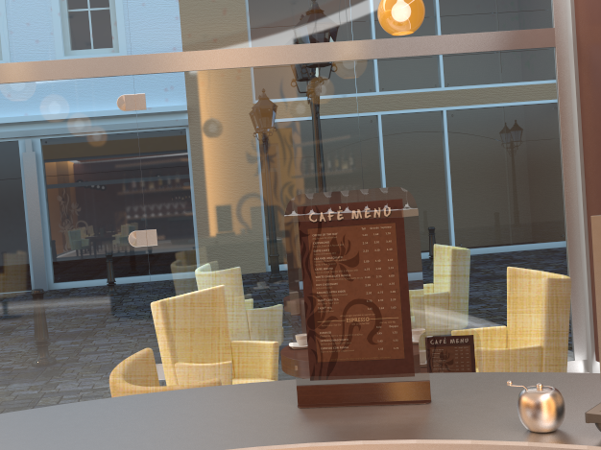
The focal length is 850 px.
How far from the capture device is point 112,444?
148 cm

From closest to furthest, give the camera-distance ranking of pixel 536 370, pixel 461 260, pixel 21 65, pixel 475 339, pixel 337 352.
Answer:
pixel 337 352 → pixel 475 339 → pixel 536 370 → pixel 21 65 → pixel 461 260

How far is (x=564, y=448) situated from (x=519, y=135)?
18.0ft

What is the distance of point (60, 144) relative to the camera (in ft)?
20.2

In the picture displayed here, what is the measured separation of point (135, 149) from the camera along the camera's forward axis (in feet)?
20.4

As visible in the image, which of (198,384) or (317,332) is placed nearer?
(317,332)

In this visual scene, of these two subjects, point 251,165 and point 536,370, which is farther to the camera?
point 251,165

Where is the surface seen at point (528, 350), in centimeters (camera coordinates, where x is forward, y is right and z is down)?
(431, 114, 63)

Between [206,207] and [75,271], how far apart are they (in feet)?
3.51

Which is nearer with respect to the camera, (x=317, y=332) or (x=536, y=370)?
(x=317, y=332)

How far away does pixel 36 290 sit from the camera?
6.15 m

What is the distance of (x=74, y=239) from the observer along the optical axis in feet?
20.3

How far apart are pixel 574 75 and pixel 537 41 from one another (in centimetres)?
38

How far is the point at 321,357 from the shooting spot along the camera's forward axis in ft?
5.45

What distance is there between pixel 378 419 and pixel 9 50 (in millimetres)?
5335

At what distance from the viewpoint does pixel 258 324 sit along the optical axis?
6.35 meters

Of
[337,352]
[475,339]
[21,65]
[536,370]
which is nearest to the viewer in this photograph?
[337,352]

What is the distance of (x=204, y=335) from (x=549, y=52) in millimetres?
3478

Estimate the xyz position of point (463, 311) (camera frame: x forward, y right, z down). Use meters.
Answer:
(6.53, 1.24, 0.66)

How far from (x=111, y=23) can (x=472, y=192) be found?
2.96 m

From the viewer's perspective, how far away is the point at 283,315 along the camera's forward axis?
6.36 metres

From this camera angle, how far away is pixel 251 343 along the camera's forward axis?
508 cm

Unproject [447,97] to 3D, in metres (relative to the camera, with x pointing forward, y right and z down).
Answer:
(6.47, 1.11, -0.96)
